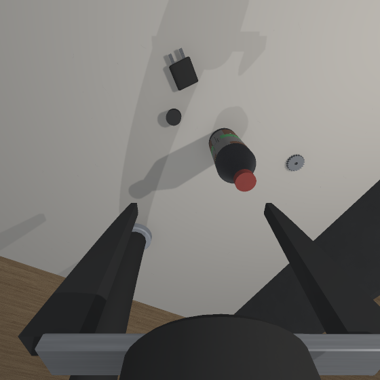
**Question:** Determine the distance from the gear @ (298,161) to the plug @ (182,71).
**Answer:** Approx. 33.1 centimeters

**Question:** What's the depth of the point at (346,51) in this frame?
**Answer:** Approx. 40.4 centimeters

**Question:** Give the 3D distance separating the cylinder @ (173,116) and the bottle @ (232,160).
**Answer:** Approx. 18.3 centimeters

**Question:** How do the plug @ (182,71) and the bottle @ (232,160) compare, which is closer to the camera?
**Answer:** The bottle

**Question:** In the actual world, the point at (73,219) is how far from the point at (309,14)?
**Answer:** Approx. 70.1 centimeters

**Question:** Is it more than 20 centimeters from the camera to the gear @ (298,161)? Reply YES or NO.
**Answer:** YES

